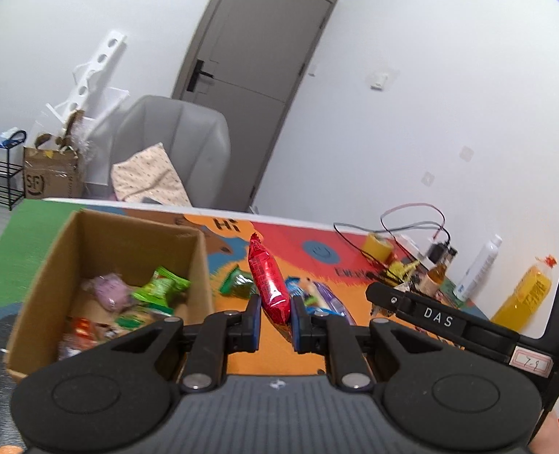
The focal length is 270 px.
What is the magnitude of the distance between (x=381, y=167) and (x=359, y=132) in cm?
26.3

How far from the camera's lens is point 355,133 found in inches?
53.75

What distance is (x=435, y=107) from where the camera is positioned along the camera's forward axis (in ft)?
3.10

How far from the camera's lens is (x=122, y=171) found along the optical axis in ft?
2.78

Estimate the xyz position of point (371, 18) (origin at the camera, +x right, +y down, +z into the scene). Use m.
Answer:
(0.584, -1.327, 1.268)

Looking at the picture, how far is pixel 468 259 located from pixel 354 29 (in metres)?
1.57

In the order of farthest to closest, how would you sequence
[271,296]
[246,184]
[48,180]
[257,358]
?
[246,184]
[48,180]
[257,358]
[271,296]

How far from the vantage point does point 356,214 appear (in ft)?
4.29

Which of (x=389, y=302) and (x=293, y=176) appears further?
(x=293, y=176)

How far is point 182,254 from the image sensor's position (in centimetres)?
30.5

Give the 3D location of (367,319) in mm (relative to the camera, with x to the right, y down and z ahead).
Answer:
(157, 164, 448)

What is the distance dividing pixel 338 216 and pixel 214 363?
1.40 metres

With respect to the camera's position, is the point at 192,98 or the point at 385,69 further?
the point at 192,98

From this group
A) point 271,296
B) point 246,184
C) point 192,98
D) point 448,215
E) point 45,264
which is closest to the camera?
point 271,296

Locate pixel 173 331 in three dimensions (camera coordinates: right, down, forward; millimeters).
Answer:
(-37, 36, 85)

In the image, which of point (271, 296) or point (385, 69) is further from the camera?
point (385, 69)

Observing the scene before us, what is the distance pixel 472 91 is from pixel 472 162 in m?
0.31

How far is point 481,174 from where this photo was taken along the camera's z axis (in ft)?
2.52

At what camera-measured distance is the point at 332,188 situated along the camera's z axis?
58.51 inches

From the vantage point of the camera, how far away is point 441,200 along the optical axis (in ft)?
3.00

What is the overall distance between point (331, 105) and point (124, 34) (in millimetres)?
1443

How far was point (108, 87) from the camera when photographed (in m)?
1.32

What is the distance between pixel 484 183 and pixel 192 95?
176.5cm
